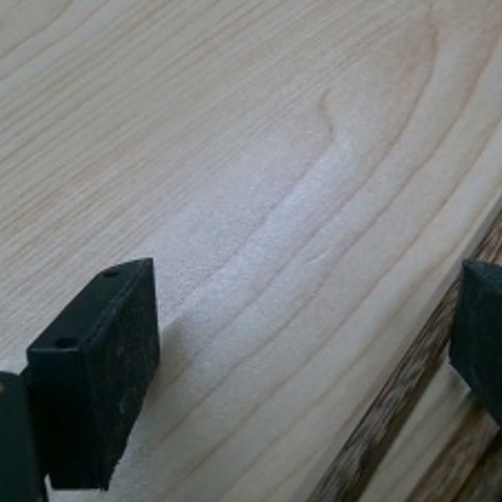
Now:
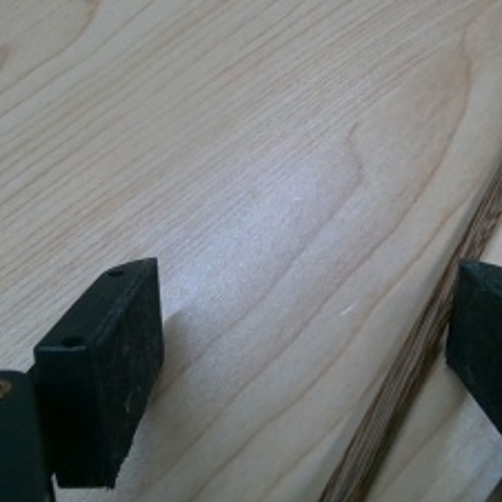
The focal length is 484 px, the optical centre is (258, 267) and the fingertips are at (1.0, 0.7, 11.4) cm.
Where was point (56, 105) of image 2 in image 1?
[42, 77]
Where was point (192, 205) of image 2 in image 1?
[173, 167]
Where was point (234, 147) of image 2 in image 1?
[212, 113]
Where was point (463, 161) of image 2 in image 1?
[428, 122]
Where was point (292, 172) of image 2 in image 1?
[268, 133]
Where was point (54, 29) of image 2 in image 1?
[39, 6]
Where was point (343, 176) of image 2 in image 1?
[316, 136]
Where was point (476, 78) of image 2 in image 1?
[441, 46]
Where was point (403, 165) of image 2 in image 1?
[372, 126]
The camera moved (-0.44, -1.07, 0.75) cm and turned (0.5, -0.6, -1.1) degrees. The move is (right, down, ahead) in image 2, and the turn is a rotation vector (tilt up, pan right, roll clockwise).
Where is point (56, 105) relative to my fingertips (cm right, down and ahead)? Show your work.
Same point in image 1: (42, 77)
Lens distortion: small
Corrected for the turn = (42, 77) rotated by (-0.5, 0.6, 1.1) degrees = (52, 79)
Parallax in y = 79 - 105 = -26 px
Pixels from centre = 79 - 267 = -188 px
Depth = (focal length * move down - pixels from centre * move ahead) / parallax = (484 * (-1.07) - (-188) * 0.75) / (-26) = (-517.88 - (-141)) / (-26) = -376.88 / (-26) = 14.5 cm
Right of the camera = (x - centre x) * depth / focal length = (56 - 258) * 14.5 / 484 = -6.1 cm
Down from the camera = (y - centre y) * depth / focal length = (105 - 267) * 14.5 / 484 = -4.9 cm
From the fingertips = (right, down, depth) - fingertips = (-6.1, -4.9, 14.5) - (1.0, 0.7, 11.4) = (-7.1, -5.6, 3.1) cm
If I closed now, would that point be between the fingertips? no
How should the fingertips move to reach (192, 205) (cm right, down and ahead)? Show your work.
Same point in image 1: (173, 167)
Lens distortion: small
Corrected for the turn = (173, 167) rotated by (-0.5, 0.6, 1.1) degrees = (180, 170)
Parallax in y = 170 - 205 = -35 px
Pixels from centre = 170 - 267 = -97 px
Depth = (focal length * move down - pixels from centre * move ahead) / parallax = (484 * (-1.07) - (-97) * 0.75) / (-35) = (-517.88 - (-72.75)) / (-35) = -445.13 / (-35) = 12.7 cm
Right of the camera = (x - centre x) * depth / focal length = (192 - 258) * 12.7 / 484 = -1.7 cm
Down from the camera = (y - centre y) * depth / focal length = (205 - 267) * 12.7 / 484 = -1.6 cm
From the fingertips = (right, down, depth) - fingertips = (-1.7, -1.6, 12.7) - (1.0, 0.7, 11.4) = (-2.7, -2.3, 1.3) cm
If I closed now, would that point be between the fingertips? no
